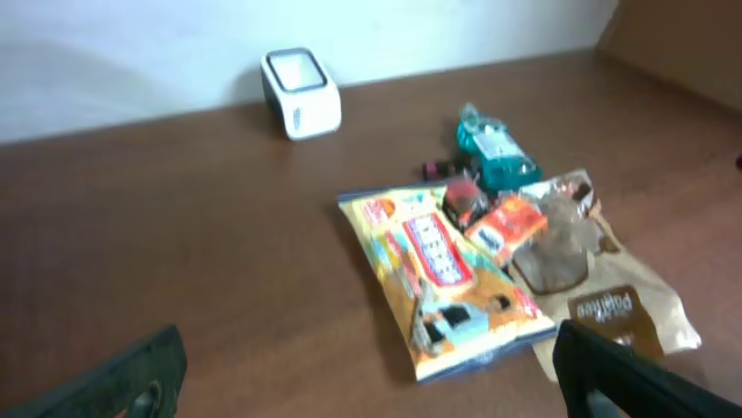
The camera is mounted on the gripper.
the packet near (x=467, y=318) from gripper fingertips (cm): 25.8
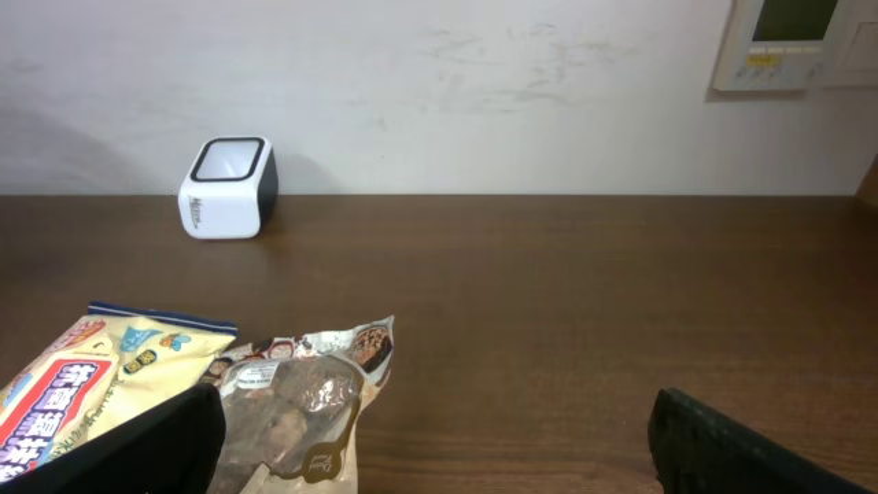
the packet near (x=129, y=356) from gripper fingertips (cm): 29.2
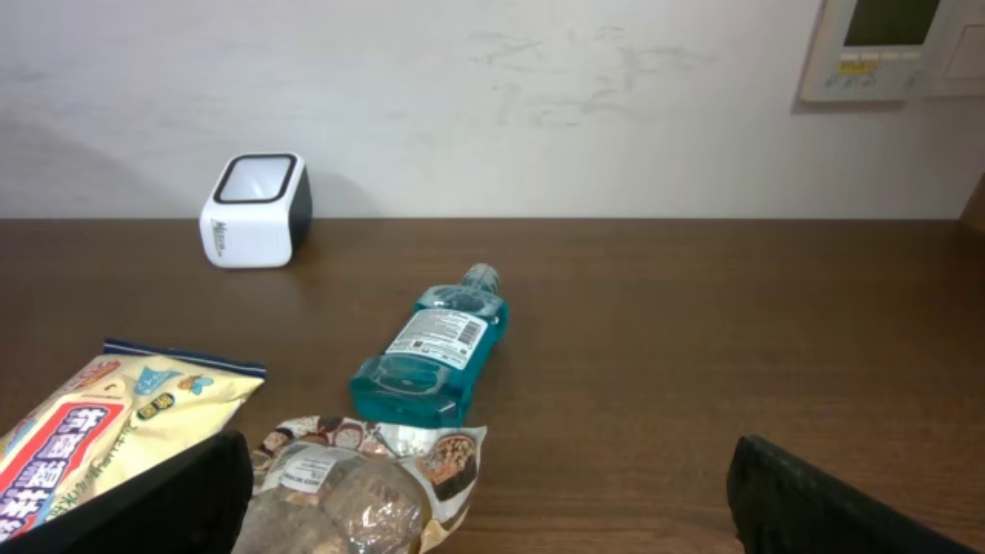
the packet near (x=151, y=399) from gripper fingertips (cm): 28.9
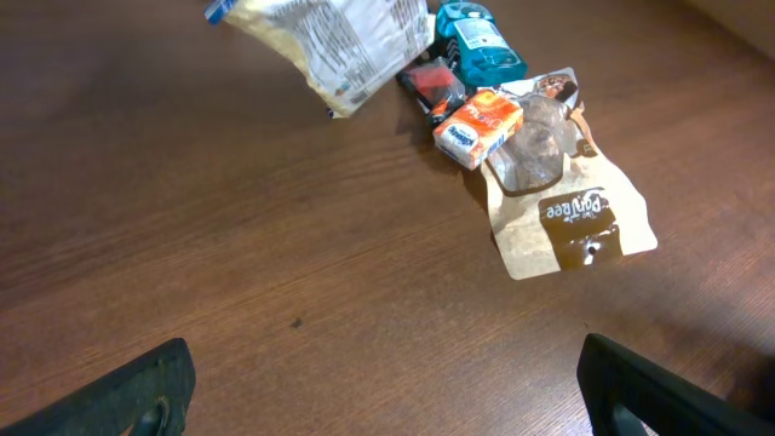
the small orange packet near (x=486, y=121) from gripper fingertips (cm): 32.1
